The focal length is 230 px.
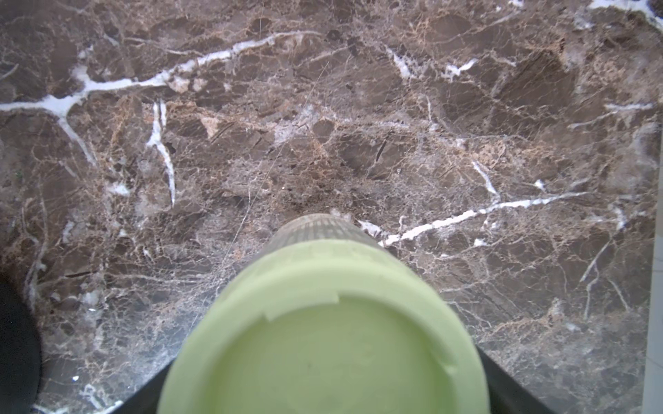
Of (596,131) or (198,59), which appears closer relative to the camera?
(198,59)

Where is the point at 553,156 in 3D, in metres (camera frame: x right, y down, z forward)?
(0.195, -0.040, 0.202)

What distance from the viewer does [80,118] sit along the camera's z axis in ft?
0.547

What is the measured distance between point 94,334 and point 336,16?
29.3 cm

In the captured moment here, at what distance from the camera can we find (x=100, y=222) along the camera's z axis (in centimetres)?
17.2

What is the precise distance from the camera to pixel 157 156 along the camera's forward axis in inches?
6.81

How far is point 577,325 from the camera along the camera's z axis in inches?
8.43

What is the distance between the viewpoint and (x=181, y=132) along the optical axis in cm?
17.3

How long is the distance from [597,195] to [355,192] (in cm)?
22.1

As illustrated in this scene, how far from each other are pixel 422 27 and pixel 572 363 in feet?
1.025

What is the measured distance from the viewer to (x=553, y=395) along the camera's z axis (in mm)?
217

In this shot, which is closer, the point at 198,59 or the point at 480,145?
the point at 198,59

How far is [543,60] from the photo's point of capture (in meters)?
0.196

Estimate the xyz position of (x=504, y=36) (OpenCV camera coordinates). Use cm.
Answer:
(14.4, -13.1, 19.2)

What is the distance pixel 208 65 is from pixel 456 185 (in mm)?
215

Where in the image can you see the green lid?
[323,341]

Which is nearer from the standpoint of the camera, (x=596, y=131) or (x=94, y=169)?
(x=94, y=169)

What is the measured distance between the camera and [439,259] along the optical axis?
0.198 meters
